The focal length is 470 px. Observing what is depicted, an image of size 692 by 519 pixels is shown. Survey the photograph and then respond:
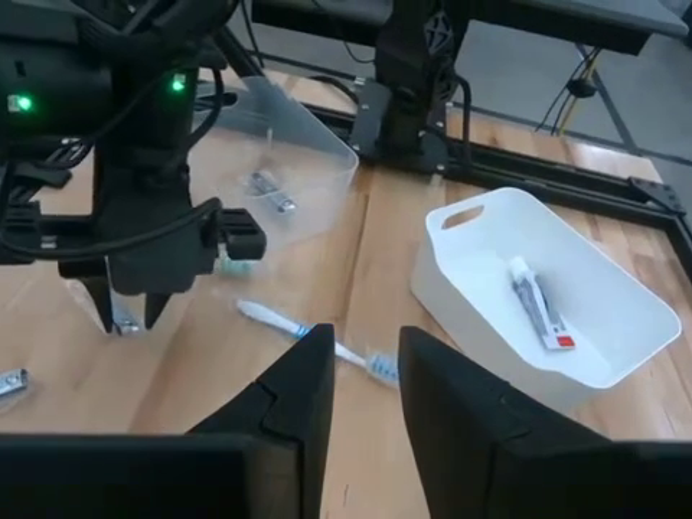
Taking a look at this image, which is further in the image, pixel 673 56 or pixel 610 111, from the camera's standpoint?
pixel 673 56

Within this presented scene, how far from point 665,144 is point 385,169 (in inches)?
115.87

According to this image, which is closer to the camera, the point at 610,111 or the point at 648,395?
the point at 648,395

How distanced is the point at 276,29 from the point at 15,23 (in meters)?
0.704

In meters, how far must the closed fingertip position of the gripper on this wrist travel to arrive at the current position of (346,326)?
0.311

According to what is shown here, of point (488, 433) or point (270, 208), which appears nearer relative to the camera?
point (488, 433)

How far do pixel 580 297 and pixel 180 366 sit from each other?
366mm

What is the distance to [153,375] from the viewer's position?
1.155 ft

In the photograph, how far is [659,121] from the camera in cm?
303.4

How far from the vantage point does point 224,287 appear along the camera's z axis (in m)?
0.422

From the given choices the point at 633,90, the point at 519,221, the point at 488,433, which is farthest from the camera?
the point at 633,90

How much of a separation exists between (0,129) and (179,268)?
0.366 ft

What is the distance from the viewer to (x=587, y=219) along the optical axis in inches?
23.70

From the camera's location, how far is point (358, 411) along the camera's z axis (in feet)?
1.194

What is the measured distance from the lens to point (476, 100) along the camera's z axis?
2.666 metres

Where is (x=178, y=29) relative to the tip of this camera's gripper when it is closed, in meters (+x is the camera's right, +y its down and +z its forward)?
(-0.089, -0.132, 0.116)

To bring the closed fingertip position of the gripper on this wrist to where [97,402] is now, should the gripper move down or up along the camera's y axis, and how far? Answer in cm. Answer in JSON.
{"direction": "down", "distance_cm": 8.5}

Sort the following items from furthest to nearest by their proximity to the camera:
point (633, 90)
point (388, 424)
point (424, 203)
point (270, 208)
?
point (633, 90)
point (424, 203)
point (270, 208)
point (388, 424)

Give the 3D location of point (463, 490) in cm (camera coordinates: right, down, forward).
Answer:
(1.7, 3.4, 6.9)

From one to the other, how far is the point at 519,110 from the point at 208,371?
271.6 cm

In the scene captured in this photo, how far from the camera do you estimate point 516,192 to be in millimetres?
466

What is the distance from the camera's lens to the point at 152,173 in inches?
10.39

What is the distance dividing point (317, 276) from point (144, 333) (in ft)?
0.537

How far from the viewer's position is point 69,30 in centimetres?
20.8

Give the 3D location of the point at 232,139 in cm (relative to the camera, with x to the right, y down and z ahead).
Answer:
(-14.0, -14.8, 57.3)

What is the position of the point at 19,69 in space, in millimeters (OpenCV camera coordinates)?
(-142, -82, 197)

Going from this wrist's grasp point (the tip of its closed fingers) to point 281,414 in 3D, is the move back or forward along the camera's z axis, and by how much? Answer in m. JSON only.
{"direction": "back", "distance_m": 0.045}
